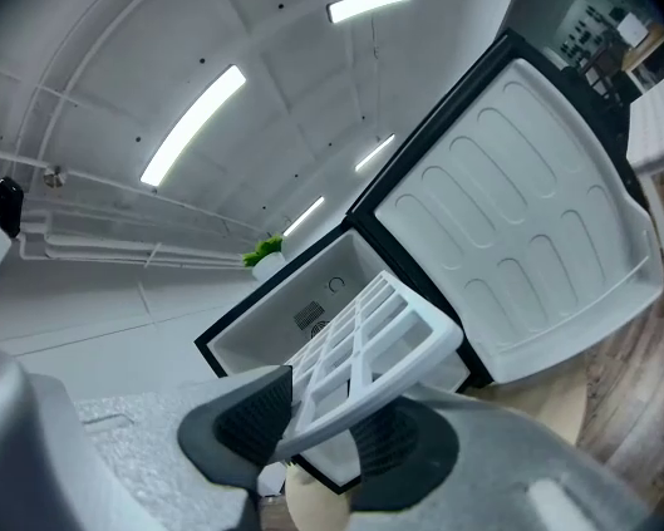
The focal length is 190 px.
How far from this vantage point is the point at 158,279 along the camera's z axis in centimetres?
204.1

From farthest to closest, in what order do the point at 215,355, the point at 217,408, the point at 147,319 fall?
1. the point at 147,319
2. the point at 215,355
3. the point at 217,408

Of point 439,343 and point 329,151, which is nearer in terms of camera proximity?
point 439,343

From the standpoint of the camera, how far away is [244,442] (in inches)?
2.19

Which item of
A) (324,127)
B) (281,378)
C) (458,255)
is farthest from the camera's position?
(324,127)

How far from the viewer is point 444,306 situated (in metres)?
0.304

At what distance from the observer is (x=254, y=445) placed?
0.062m

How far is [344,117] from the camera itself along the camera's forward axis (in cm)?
338.2

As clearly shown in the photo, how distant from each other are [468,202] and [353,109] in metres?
4.324

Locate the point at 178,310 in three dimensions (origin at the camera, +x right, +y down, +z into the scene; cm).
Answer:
(-211.1, 60.3, 211.1)

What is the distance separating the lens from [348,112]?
3283 millimetres

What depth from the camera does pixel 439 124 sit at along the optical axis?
223 millimetres

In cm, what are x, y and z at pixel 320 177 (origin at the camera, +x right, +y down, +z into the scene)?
(-29.1, -239.3, 491.1)

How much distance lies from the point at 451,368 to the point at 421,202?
0.318 meters

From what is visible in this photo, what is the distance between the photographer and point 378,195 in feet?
1.000

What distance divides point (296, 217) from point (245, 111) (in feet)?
10.743

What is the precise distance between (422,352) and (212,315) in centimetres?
334.1

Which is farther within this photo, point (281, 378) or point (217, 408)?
point (281, 378)

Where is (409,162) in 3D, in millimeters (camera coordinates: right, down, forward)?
(120, -159, 264)

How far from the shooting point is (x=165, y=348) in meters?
1.609

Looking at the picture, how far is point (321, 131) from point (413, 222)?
4.172 m

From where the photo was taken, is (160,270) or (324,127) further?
(324,127)

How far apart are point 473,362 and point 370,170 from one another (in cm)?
538.1
